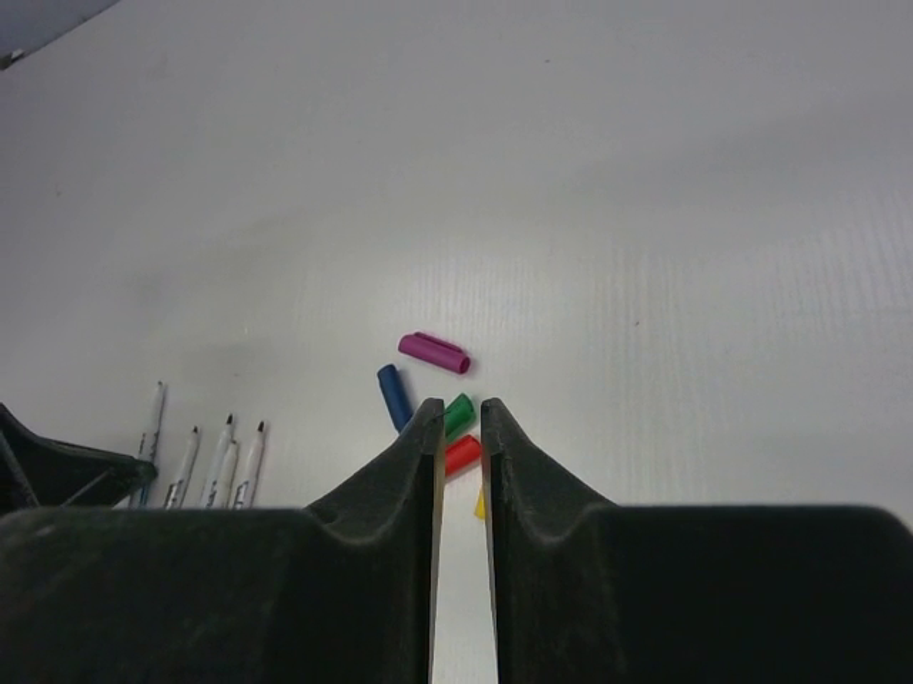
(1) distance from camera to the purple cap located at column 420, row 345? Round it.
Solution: approximately 31 cm
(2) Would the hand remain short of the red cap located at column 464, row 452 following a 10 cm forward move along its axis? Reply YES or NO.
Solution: NO
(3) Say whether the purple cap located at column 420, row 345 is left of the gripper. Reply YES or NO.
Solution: YES
